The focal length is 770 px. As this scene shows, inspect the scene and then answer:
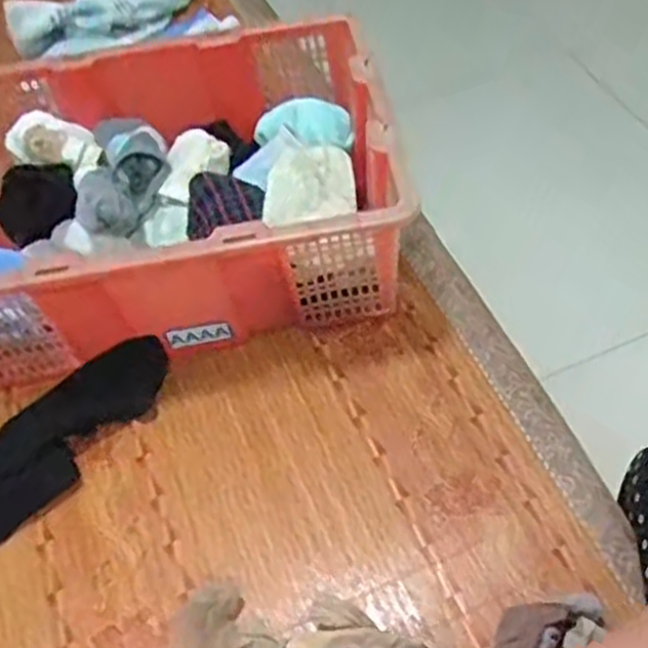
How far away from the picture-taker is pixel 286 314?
2.559 feet

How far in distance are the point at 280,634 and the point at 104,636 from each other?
0.470 feet

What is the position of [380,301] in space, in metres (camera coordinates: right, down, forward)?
(0.058, -0.021, 0.775)

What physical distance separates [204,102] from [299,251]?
0.325 meters

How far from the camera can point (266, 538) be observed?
0.661 meters

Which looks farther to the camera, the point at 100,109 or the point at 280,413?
the point at 100,109

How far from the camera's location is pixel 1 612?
649 millimetres

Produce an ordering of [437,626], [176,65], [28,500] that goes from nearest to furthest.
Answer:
1. [437,626]
2. [28,500]
3. [176,65]

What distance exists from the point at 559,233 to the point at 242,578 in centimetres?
107.9

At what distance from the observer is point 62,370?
78.8 cm

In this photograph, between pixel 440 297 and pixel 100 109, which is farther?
pixel 100 109

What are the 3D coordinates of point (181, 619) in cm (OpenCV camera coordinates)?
(-11.0, 23.1, 59.7)

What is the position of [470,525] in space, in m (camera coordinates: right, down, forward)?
(0.126, 0.173, 0.639)

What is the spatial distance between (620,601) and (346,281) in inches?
14.97

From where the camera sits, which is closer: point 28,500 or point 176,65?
point 28,500

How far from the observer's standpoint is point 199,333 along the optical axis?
0.779 meters

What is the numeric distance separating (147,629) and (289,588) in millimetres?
117

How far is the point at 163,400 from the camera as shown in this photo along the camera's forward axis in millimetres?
769

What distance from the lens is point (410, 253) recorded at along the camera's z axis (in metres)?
0.849

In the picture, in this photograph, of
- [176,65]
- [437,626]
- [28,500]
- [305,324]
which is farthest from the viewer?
[176,65]

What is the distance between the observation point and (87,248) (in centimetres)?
84.6

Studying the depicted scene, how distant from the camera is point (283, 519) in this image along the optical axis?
67.3 centimetres

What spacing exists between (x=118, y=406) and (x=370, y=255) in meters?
0.284
